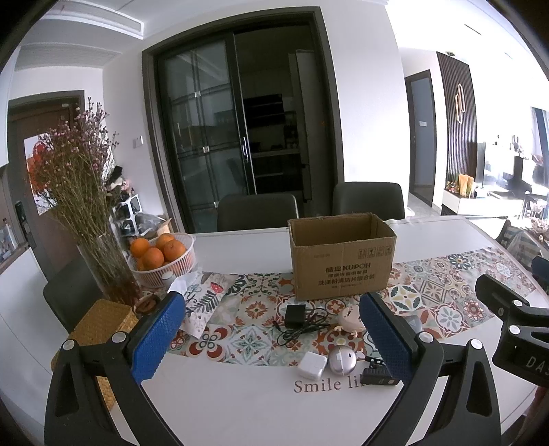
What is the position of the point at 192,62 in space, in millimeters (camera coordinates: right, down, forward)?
(-682, -1469, 1269)

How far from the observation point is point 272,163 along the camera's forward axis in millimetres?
2913

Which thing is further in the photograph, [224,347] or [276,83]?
[276,83]

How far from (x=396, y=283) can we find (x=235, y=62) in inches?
71.51

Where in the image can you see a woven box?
[100, 326]

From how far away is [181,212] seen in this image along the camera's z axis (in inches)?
75.90

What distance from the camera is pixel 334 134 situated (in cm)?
141.8

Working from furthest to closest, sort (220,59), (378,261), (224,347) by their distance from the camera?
(220,59), (378,261), (224,347)

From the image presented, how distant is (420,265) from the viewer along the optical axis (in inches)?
20.44

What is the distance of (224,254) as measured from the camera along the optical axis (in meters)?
0.735

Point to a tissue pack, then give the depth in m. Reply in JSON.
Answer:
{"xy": [202, 295], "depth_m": 0.463}

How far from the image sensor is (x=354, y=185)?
0.967 m

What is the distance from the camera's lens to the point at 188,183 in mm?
1812

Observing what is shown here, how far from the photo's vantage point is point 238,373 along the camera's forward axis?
0.332m

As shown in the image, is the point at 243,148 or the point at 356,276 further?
the point at 243,148

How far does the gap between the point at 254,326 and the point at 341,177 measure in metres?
1.404

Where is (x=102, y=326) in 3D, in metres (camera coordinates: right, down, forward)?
(-0.385, 0.212, 0.328)

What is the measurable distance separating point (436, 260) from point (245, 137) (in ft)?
5.075

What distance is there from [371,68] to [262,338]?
5.964 ft
